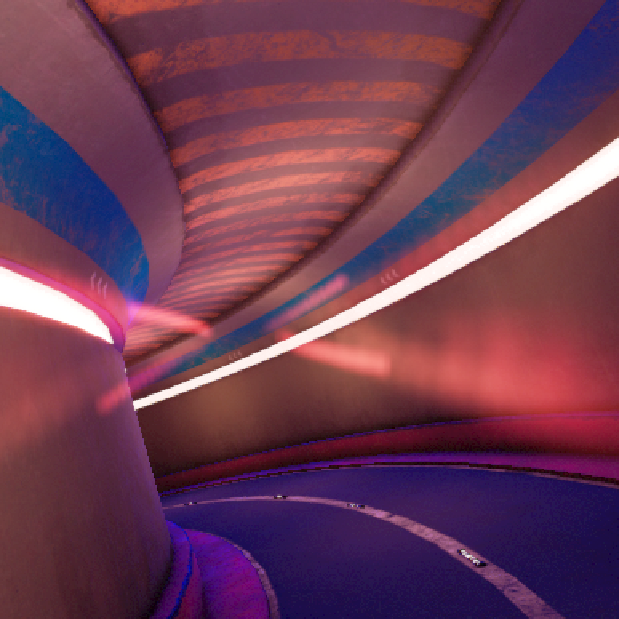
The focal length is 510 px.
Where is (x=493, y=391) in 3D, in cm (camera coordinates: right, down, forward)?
(751, 348, 2255)

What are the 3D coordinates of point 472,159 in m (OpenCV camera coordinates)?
(5.13, -4.82, 17.77)

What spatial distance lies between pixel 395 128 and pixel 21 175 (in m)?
12.0

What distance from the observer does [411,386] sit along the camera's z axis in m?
27.3

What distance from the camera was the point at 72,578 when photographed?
24.7ft

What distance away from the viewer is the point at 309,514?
68.2ft

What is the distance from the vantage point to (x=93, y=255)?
1174 centimetres

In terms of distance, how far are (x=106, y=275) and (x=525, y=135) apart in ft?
41.3

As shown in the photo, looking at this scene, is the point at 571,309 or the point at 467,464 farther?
the point at 467,464

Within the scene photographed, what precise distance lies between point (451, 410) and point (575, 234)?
10906mm

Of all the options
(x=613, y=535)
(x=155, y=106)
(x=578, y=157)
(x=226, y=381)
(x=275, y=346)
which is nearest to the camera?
(x=155, y=106)

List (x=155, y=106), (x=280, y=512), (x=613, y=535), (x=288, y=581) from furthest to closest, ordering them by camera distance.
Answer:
1. (x=280, y=512)
2. (x=288, y=581)
3. (x=613, y=535)
4. (x=155, y=106)

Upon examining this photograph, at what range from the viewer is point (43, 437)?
802 centimetres

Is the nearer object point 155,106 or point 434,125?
point 155,106

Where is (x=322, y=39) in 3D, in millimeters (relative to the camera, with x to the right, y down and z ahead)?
(192, -5968, 11816)

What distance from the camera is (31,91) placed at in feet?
25.0

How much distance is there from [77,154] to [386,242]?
16.9 m

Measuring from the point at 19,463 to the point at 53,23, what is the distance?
6500mm

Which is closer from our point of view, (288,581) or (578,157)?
(288,581)

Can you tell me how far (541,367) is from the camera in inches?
782

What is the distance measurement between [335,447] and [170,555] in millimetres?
19663

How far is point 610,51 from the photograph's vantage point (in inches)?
499

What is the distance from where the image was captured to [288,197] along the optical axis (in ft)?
66.0
